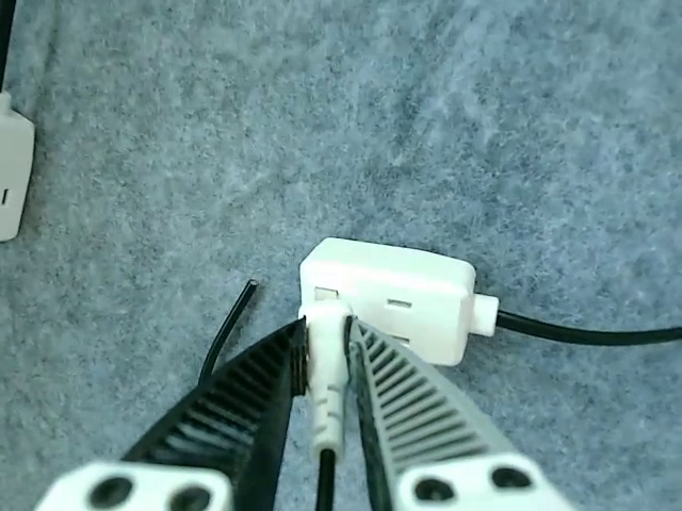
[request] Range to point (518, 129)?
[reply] roughly 0.140 meters
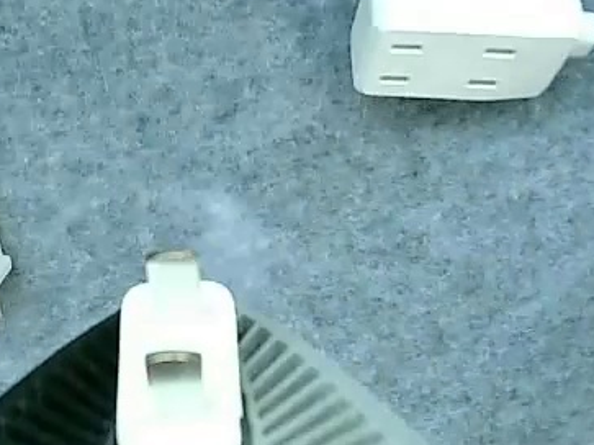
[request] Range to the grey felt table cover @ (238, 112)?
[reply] roughly 0.199 meters
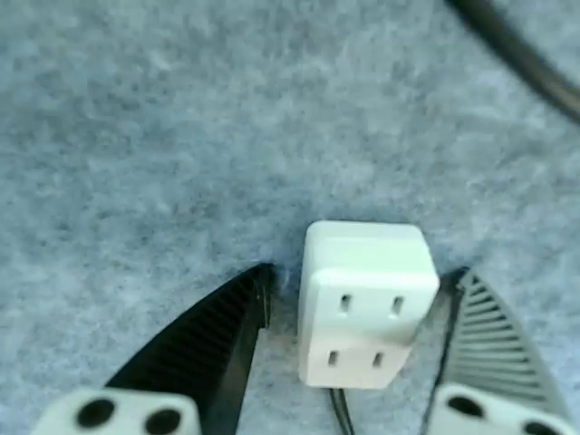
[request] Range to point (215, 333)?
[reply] roughly 0.097 meters
